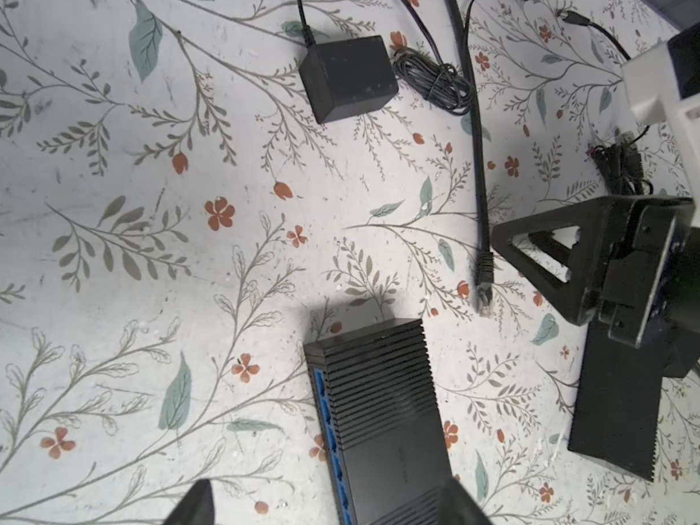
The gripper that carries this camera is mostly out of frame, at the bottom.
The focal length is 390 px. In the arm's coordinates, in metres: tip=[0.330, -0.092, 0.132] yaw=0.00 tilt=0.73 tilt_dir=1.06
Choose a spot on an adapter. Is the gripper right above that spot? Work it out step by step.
Adapter: pixel (349, 78)
Where the gripper would land: (229, 420)
Gap right in the picture ≈ 0.057 m
Gap up in the picture ≈ 0.177 m
Picture right, in the arm's axes = (cos(yaw), sin(yaw)) = (cos(0.00), sin(0.00)) = (1.000, 0.000)
Picture up, in the arm's axes = (-sin(yaw), cos(yaw)) = (0.000, 1.000)
Move = gap right × picture right + gap up × picture up = 0.057 × (1.000, 0.000) + 0.177 × (0.000, 1.000) = (0.057, 0.177) m
Target = tip + move = (0.330, -0.092) + (0.057, 0.177) = (0.387, 0.085) m
Length of the move = √(0.057² + 0.177²) = 0.186 m
Lined up (within 0.02 m)? 0.186 ≥ 0.02, so no
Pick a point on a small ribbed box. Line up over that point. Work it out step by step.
Small ribbed box: pixel (368, 367)
Where the gripper would land: (229, 420)
Gap right in the picture ≈ 0.068 m
Gap up in the picture ≈ 0.024 m
Picture right, in the arm's axes = (cos(yaw), sin(yaw)) = (cos(0.00), sin(0.00)) = (1.000, 0.000)
Picture up, in the arm's axes = (-sin(yaw), cos(yaw)) = (0.000, 1.000)
Move = gap right × picture right + gap up × picture up = 0.068 × (1.000, 0.000) + 0.024 × (0.000, 1.000) = (0.068, 0.024) m
Target = tip + move = (0.330, -0.092) + (0.068, 0.024) = (0.398, -0.068) m
Length of the move = √(0.068² + 0.024²) = 0.072 m
Already lined up (within 0.02 m)? 0.072 ≥ 0.02, so no
